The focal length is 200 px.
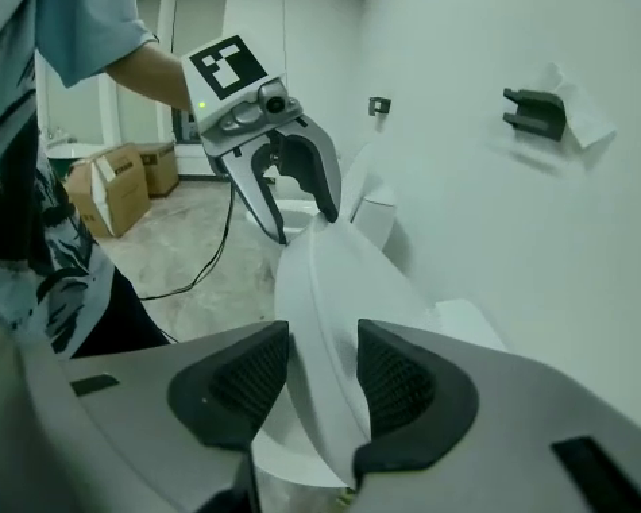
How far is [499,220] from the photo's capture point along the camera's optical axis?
50.9 cm

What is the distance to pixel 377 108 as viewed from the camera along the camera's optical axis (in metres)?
1.168

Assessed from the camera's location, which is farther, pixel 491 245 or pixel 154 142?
pixel 154 142

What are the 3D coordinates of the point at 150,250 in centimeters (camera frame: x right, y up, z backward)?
(-124.8, 0.0, -126.8)

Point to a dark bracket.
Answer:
[536,110]

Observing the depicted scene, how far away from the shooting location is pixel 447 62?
0.564 m

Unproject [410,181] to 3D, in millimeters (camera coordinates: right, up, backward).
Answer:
(483, 386, -978)

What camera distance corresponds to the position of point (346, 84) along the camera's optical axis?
5.869 ft

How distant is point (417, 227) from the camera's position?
3.108ft

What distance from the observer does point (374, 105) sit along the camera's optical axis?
116.5 centimetres

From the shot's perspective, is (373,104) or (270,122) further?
(373,104)

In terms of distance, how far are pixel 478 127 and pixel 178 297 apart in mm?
1606

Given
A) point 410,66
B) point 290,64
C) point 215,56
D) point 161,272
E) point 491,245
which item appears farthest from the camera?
point 290,64

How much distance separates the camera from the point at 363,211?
0.840 metres

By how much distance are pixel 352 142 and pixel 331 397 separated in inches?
83.52

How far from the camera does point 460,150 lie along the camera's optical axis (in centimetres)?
62.7

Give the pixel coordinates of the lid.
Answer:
(329, 282)

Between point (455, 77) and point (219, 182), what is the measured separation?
2563 millimetres

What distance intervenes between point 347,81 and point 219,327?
8.433 feet
